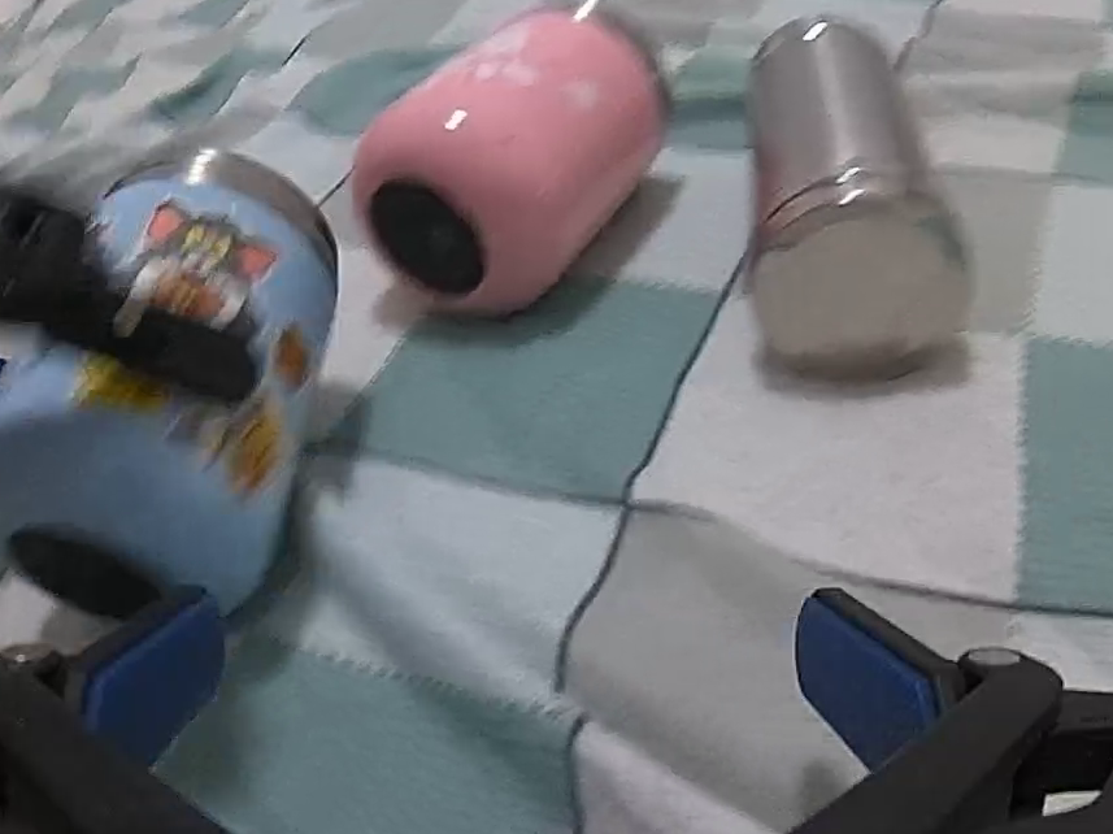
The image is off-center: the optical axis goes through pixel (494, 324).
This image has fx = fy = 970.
Along the camera axes (x right, y down, z forward), how far is the pink cup from the camera in each direction? Give signed values in cm. Answer: 0.0, -6.1, 29.2
What is the camera-relative position of the steel bottle, in cm, with the axes x right, y down, z forward? Answer: 9.0, -4.6, 24.1
